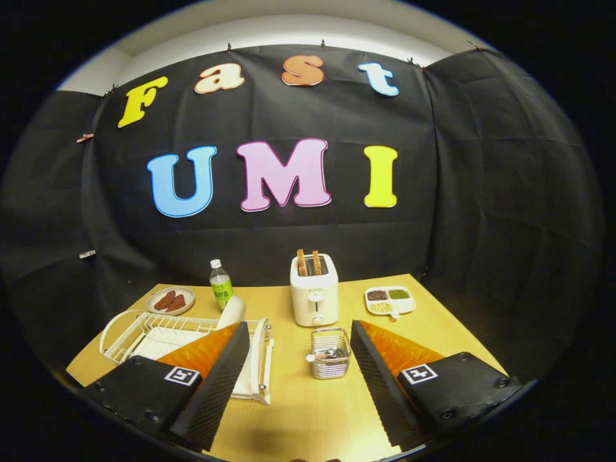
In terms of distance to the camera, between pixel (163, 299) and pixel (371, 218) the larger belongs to pixel (371, 218).
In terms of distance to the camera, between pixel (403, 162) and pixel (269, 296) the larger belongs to pixel (403, 162).
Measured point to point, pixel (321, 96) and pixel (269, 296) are 0.965 metres apart.
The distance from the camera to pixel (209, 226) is 0.766 metres.
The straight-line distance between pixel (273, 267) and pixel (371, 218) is 0.472 metres.
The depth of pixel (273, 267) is 0.836 metres.
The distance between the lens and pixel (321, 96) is 0.738 metres.
